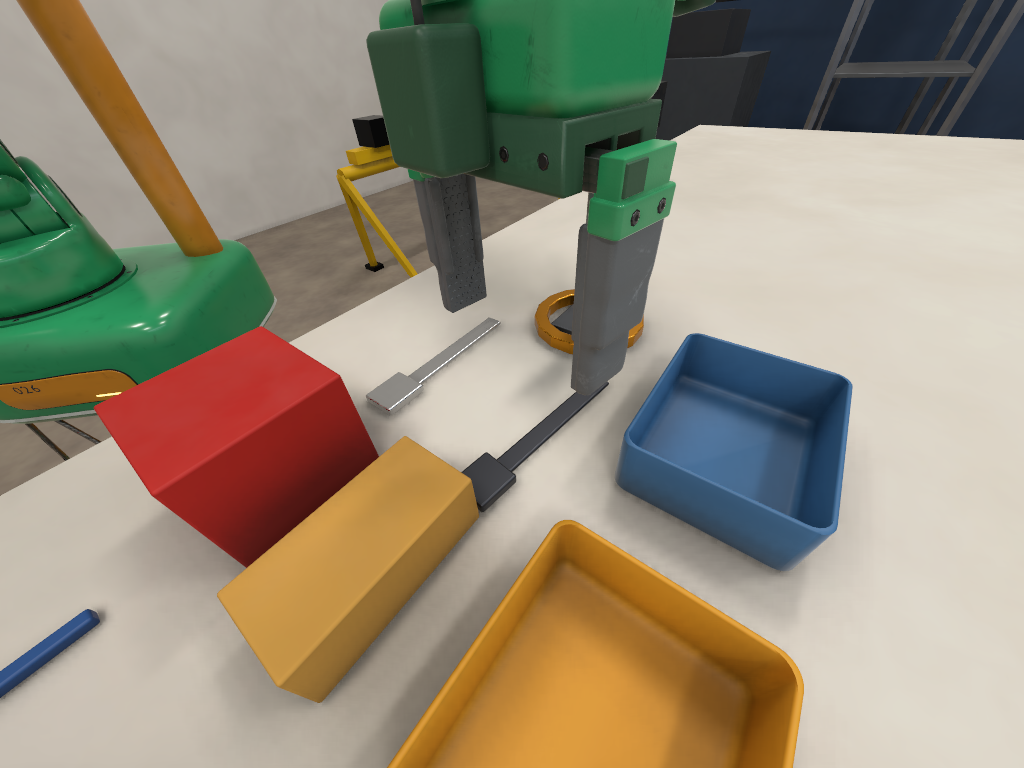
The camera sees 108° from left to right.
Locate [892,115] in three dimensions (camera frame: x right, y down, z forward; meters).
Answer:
(2.953, -2.084, 2.892)

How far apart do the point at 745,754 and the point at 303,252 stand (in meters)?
3.334

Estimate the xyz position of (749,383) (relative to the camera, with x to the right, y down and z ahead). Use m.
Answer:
(0.192, 0.000, 0.301)

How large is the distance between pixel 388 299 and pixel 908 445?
514 mm

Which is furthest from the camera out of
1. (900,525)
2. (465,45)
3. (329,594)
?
(900,525)

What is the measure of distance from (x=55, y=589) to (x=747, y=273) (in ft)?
2.248

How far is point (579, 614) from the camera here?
201mm

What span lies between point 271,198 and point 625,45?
13.074ft

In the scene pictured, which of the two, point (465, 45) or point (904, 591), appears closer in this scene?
point (465, 45)

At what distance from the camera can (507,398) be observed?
1.085ft

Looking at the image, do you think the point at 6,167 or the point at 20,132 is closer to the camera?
the point at 6,167

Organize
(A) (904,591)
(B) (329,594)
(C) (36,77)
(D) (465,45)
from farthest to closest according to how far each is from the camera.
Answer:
(C) (36,77)
(A) (904,591)
(B) (329,594)
(D) (465,45)

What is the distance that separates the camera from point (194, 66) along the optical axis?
2523 millimetres

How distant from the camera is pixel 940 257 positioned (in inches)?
18.96

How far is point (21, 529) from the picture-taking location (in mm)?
259

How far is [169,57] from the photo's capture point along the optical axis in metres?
2.420

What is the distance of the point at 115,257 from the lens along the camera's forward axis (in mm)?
515

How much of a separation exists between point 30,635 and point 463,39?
366 millimetres

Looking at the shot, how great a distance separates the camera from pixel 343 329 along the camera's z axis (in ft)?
1.401

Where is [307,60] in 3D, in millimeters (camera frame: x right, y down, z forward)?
(-1649, -2609, 3005)

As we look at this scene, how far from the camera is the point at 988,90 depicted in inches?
101.56

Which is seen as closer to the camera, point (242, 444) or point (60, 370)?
point (242, 444)

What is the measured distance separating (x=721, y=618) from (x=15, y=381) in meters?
0.749
